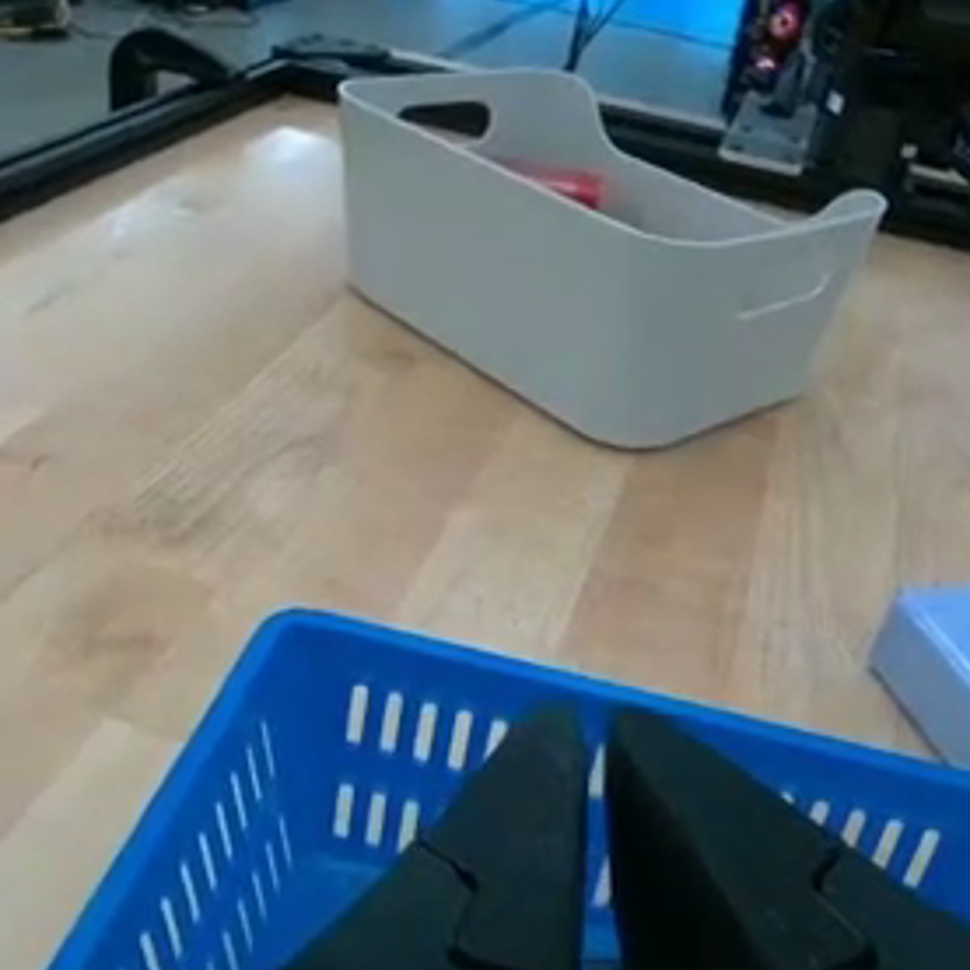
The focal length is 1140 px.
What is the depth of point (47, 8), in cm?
418.9
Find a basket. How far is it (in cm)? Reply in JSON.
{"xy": [642, 309], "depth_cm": 37.4}
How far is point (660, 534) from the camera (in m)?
0.38
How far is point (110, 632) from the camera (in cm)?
30.4
